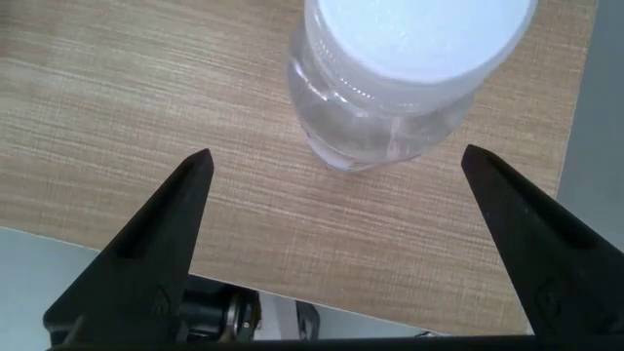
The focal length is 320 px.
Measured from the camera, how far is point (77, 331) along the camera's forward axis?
58 mm

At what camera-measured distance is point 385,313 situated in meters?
0.244

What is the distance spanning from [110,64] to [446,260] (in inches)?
12.20

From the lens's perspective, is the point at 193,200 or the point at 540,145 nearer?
the point at 193,200

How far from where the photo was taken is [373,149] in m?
0.090

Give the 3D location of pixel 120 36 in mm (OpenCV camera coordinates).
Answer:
(-158, -114, 261)

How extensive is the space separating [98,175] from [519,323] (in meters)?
0.346

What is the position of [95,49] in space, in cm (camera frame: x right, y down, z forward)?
(-17.9, -10.4, 26.2)

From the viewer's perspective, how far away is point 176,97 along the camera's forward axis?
25.7 cm

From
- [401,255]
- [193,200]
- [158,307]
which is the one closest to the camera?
[158,307]

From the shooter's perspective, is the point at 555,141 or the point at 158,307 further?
the point at 555,141

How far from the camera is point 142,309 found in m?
0.071

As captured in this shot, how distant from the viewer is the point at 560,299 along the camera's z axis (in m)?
0.074

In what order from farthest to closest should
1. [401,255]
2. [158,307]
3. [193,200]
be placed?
1. [401,255]
2. [193,200]
3. [158,307]

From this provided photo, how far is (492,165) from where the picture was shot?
0.334ft

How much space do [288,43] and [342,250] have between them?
16.9cm

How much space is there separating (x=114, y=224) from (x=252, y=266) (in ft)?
0.379

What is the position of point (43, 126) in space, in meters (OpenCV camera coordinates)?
(-0.220, -0.040, 0.260)

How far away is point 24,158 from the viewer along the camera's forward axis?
25.9cm

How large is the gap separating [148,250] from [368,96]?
6.3 centimetres

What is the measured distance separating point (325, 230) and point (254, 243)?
0.056 meters

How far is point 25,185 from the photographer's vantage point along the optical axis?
0.258 meters
